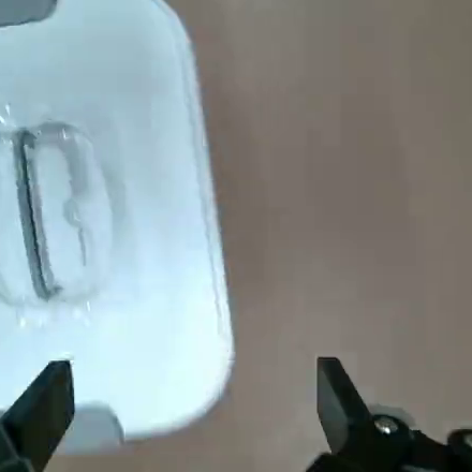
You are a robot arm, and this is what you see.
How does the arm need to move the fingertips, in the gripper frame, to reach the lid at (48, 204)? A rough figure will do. About 11 cm to the left, 5 cm up and 13 cm forward.
